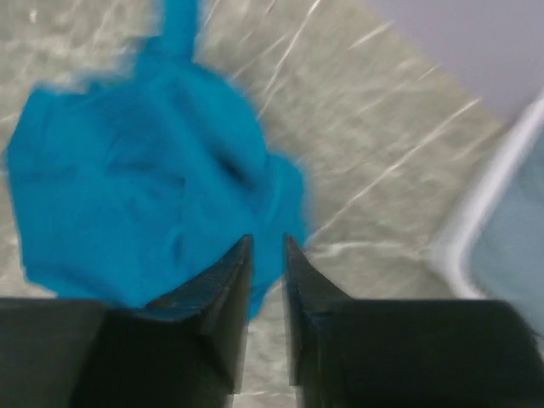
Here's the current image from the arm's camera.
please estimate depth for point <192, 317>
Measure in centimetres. about 6.1 cm
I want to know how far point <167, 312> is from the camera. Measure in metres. about 0.070 m
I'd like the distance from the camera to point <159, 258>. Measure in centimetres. about 34.0 cm
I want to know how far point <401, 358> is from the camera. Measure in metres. about 0.030 m
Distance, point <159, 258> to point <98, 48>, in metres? about 0.237 m
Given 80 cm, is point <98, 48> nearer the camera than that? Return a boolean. true
